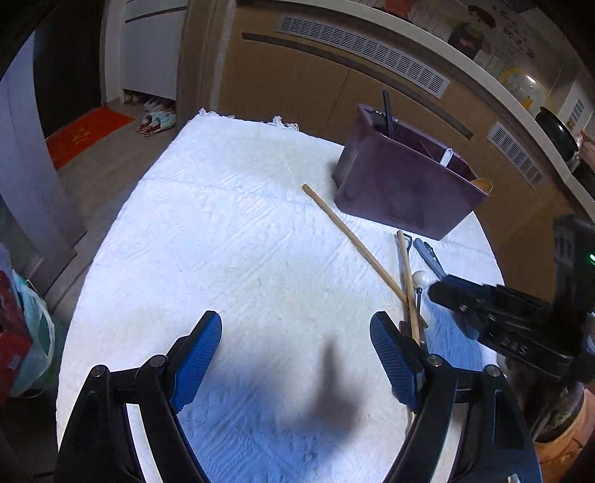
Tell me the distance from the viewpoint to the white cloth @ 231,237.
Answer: 19.7 centimetres
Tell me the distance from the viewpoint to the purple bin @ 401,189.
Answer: 22.1 centimetres
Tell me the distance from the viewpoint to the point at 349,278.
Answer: 20.7 centimetres
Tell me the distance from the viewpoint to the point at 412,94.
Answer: 53.7 centimetres
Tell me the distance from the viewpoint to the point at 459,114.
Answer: 49.6 centimetres
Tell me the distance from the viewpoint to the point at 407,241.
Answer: 26.4 centimetres
